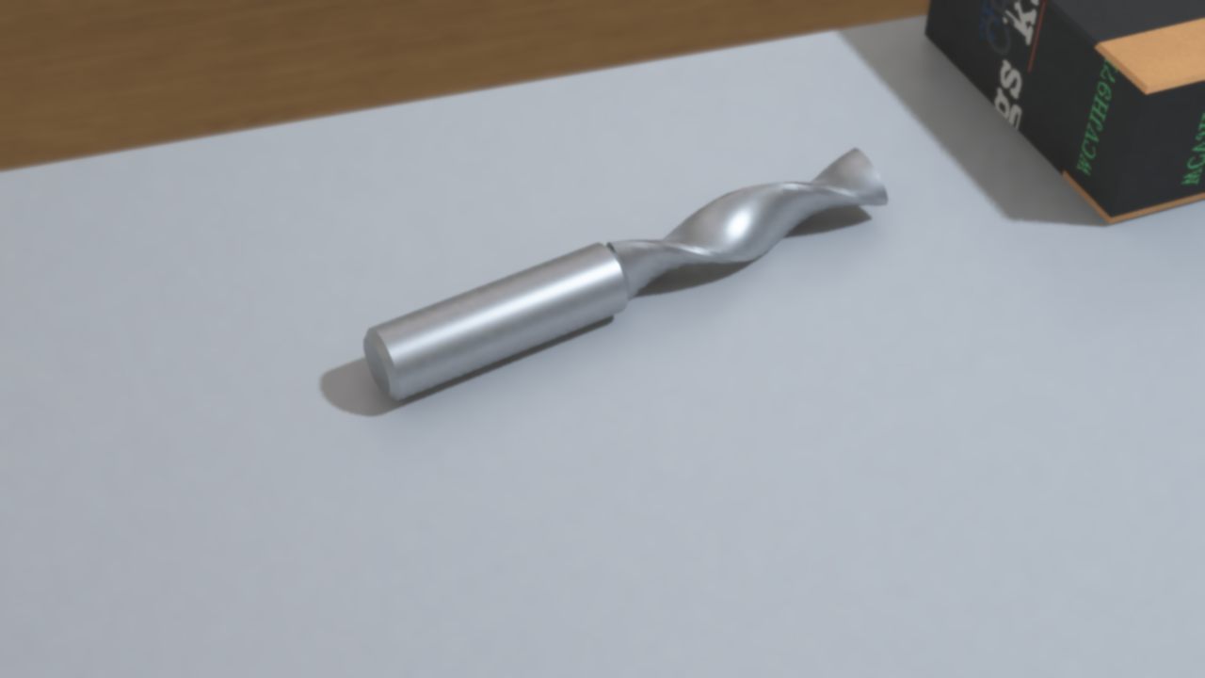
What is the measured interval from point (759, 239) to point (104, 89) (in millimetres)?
1694

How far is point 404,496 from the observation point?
246 mm

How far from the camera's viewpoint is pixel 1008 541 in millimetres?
240

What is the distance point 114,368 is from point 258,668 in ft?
0.23

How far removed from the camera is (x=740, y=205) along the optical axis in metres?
0.28

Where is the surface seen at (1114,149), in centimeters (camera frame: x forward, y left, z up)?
(28.6, -9.2, 3.4)

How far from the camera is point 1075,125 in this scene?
29.6 cm

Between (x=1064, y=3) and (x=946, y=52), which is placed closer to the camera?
(x=1064, y=3)

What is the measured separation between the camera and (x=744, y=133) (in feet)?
1.03

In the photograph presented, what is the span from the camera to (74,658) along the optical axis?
0.736 feet

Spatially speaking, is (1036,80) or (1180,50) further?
(1036,80)

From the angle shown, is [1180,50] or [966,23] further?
[966,23]

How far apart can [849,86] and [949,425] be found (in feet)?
0.32

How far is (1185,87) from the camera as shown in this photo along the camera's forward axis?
27.6 centimetres

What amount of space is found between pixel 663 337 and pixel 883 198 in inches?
2.04

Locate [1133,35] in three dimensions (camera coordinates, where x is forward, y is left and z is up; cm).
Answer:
(28.6, -9.6, 5.5)

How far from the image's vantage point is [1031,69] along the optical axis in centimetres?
30.5

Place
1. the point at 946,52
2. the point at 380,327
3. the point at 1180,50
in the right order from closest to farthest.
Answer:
the point at 380,327, the point at 1180,50, the point at 946,52

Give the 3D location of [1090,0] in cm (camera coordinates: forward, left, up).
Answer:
(29.4, -9.0, 6.3)

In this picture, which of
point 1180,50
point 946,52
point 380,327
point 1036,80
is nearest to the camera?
point 380,327

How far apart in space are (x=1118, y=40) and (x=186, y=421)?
175 mm

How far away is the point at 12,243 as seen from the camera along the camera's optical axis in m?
0.29

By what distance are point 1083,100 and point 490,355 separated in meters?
0.12
